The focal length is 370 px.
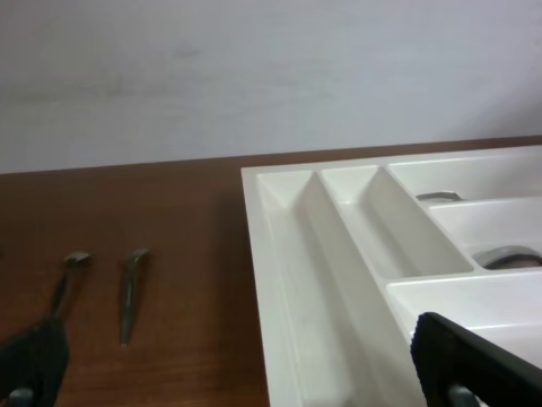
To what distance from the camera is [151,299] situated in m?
0.332

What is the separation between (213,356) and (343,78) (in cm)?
46.1

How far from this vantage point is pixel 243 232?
0.424 metres

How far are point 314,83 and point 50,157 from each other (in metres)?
0.444

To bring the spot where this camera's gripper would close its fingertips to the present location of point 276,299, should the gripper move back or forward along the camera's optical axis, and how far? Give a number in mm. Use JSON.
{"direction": "forward", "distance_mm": 164}

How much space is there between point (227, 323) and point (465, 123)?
548mm

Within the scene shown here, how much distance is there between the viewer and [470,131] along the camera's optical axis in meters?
0.650

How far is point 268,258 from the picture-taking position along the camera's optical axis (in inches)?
11.84

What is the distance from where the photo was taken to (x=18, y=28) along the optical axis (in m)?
0.486

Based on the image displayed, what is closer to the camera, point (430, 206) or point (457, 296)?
point (457, 296)

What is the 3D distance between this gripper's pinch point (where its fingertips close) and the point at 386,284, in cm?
20.8

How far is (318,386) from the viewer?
26.6 cm

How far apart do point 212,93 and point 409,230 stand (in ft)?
1.157

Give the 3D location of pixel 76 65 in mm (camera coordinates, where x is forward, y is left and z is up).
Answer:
(517, 287, 204)

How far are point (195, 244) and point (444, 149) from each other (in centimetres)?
45.0

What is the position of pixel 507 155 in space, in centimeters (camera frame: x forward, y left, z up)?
(48.5, -29.9, 6.1)

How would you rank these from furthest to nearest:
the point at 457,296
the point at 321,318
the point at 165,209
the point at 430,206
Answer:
the point at 165,209, the point at 430,206, the point at 321,318, the point at 457,296

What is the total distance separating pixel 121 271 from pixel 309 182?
0.239m

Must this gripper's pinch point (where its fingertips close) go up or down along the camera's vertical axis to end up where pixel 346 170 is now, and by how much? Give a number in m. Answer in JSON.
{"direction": "up", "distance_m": 0.075}

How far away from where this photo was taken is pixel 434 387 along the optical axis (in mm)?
89

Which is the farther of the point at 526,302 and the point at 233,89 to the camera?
the point at 233,89

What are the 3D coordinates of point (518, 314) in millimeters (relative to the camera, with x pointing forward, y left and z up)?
(303, -195, -88)

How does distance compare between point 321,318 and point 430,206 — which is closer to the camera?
point 321,318

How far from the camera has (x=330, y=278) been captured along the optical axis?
14.35 inches

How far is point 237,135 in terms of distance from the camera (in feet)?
1.967

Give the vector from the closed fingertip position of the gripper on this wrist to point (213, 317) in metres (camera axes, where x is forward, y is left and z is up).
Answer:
(0.221, 0.042, -0.065)

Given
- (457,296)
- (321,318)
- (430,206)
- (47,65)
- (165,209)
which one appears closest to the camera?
(457,296)
